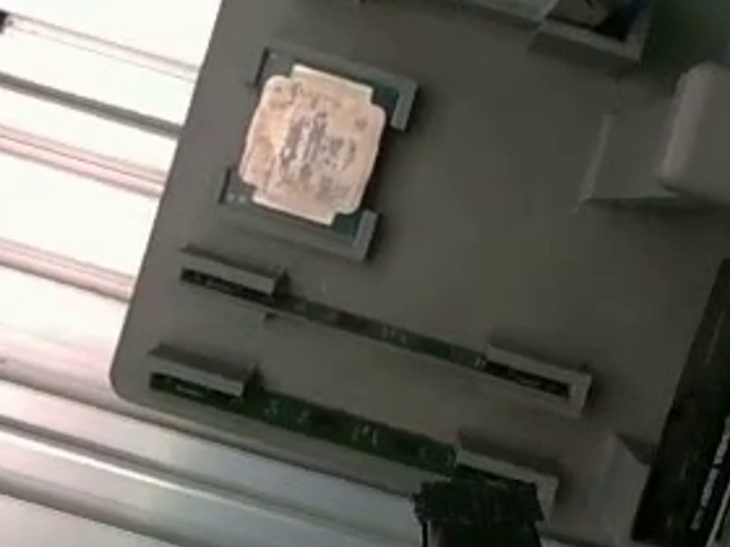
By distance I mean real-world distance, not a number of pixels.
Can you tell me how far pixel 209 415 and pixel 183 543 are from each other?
0.165 ft

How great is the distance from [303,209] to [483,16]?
0.304ft

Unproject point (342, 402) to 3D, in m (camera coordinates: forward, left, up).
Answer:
(0.368, 0.007, -0.045)

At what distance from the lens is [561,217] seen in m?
0.36

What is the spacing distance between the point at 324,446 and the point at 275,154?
105mm

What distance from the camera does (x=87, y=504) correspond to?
0.38m

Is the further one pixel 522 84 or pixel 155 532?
pixel 155 532

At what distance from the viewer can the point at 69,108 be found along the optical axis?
1.225 ft

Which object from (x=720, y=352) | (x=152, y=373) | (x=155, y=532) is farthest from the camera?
(x=155, y=532)

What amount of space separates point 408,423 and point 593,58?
14.2 centimetres

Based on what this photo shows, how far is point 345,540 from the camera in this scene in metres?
0.38

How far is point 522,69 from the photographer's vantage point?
14.03 inches

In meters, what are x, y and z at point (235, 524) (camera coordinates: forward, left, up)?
(0.381, 0.046, -0.091)

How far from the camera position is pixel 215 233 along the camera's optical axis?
1.197ft

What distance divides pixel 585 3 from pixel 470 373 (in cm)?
12.7

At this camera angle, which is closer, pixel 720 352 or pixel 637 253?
pixel 720 352

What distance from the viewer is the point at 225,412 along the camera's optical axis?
34.4 centimetres

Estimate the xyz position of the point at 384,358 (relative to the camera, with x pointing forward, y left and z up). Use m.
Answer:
(0.366, -0.007, -0.030)

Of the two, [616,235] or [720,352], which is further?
[616,235]

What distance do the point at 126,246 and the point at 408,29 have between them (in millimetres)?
127

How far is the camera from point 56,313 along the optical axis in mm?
379

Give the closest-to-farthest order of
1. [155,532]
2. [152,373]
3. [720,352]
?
[720,352], [152,373], [155,532]

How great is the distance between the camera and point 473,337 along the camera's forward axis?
1.193 feet
